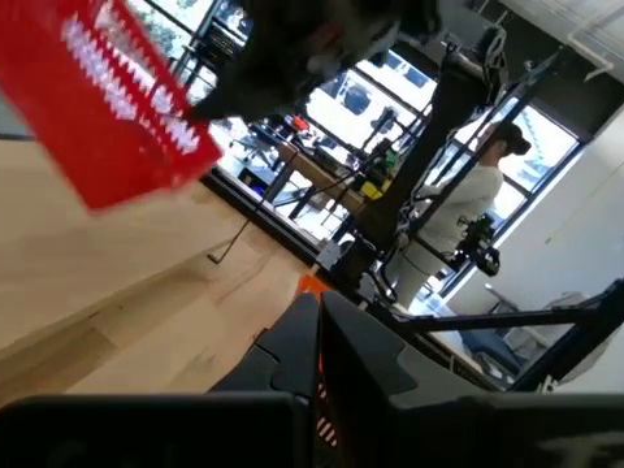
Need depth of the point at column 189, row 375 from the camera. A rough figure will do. ~0.3 meters.
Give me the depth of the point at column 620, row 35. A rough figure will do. ~3.2 meters.
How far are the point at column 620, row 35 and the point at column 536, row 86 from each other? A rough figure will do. ~0.6 meters.
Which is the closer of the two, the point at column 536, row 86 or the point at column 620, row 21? The point at column 620, row 21.
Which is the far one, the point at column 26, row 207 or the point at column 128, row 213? The point at column 128, row 213.
